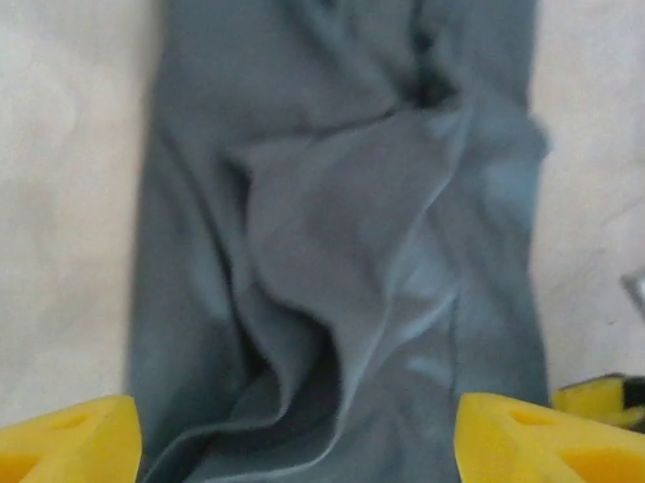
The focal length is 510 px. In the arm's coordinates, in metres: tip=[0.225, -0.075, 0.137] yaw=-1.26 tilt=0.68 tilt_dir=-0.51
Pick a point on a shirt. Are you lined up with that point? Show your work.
Shirt: pixel (339, 176)
Spot straight below the gripper: (136, 316)
Error right in the picture ≈ 0.082 m
Error up in the picture ≈ 0.057 m
Picture right, in the arm's axes = (cos(yaw), sin(yaw)) = (cos(-1.26), sin(-1.26)) = (0.306, -0.952)
Picture up, in the arm's axes = (-sin(yaw), cos(yaw)) = (0.952, 0.306)
Move = error right × picture right + error up × picture up = 0.082 × (0.306, -0.952) + 0.057 × (0.952, 0.306) = (0.079, -0.061) m
Goal = tip + move = (0.225, -0.075) + (0.079, -0.061) = (0.304, -0.136) m
Length of the move = √(0.079² + (-0.061)²) = 0.100 m
Lined up (within 0.02 m)? 0.100 ≥ 0.02, so no
